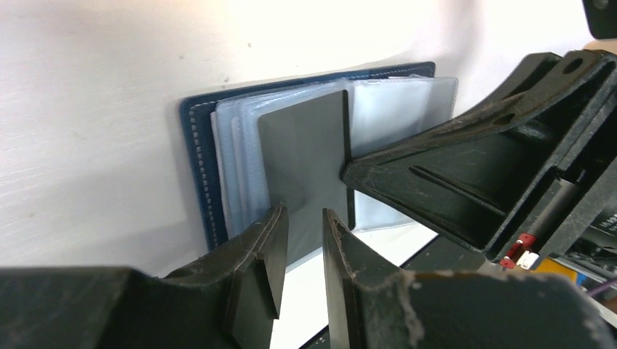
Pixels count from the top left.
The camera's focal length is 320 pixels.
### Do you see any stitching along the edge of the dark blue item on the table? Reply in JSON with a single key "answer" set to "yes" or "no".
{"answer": "yes"}

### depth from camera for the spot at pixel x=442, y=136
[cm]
15.7 cm.

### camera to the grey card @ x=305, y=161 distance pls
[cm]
15.4 cm.

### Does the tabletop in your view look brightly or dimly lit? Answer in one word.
Brightly

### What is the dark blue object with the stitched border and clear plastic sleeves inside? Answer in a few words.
an open card holder or wallet

